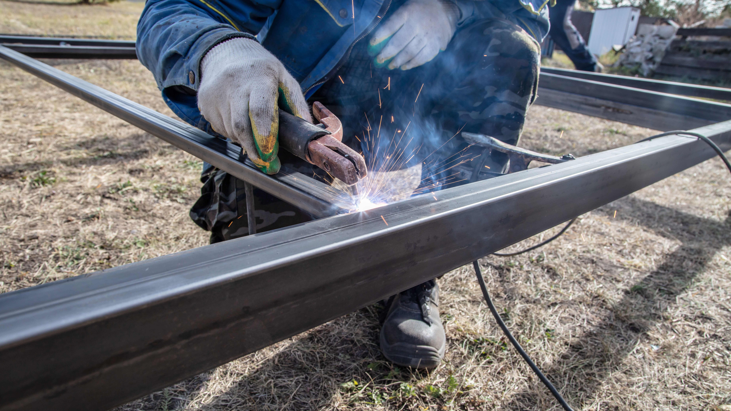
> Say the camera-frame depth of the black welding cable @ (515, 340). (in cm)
The camera is 72.2 cm from the black welding cable @ (515, 340).
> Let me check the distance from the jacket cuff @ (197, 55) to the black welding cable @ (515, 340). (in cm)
That's roughly 60.5 cm.
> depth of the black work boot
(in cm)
Somewhere near 72.1 cm.
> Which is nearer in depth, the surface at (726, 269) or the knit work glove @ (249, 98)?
The knit work glove @ (249, 98) is nearer.
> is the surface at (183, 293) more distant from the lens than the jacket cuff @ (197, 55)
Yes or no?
no
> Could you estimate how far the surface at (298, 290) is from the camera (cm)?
34.6 cm or so.
